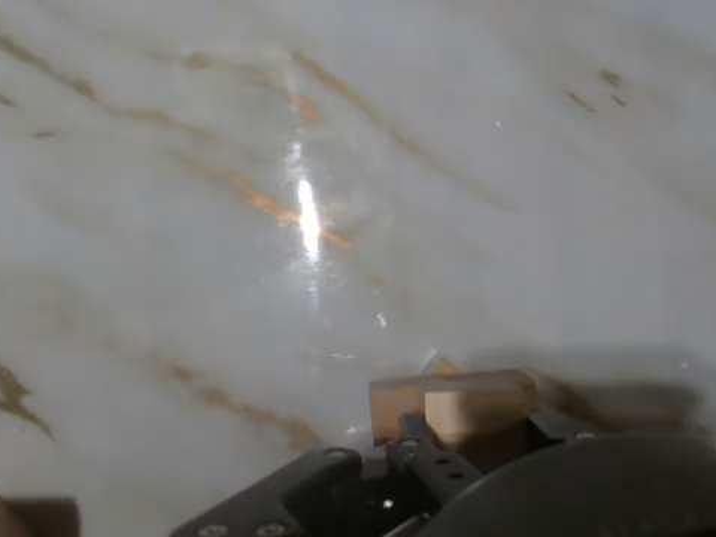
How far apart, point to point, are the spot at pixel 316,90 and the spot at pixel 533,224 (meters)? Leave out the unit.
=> 0.114
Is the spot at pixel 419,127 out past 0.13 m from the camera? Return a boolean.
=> true
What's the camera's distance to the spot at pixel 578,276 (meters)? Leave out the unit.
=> 0.296
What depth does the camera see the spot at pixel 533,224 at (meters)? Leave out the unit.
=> 0.298
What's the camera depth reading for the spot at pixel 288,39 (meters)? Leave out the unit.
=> 0.307
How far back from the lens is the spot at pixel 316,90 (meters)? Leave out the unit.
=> 0.305
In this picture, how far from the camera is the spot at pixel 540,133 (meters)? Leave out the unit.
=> 0.300
